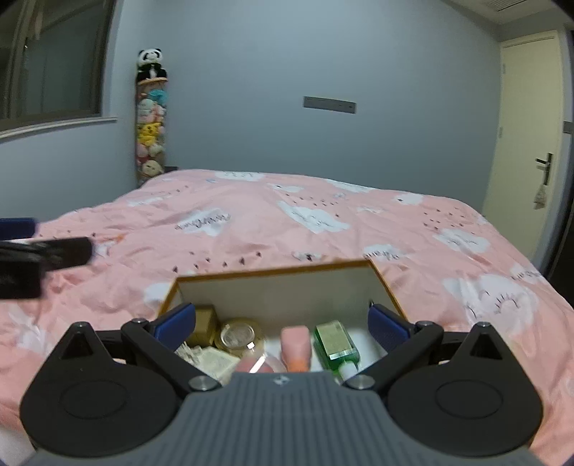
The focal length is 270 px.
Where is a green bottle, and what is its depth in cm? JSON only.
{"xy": [337, 353], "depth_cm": 34.0}
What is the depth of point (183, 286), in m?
0.40
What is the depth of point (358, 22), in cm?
165.5
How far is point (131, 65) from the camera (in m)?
1.66
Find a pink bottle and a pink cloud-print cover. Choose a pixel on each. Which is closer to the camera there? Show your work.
Pink bottle: pixel (296, 340), depth ≈ 35.4 cm
Pink cloud-print cover: pixel (439, 250), depth ≈ 75.6 cm
Depths: 35.4 < 75.6
Closer to the camera: pink bottle
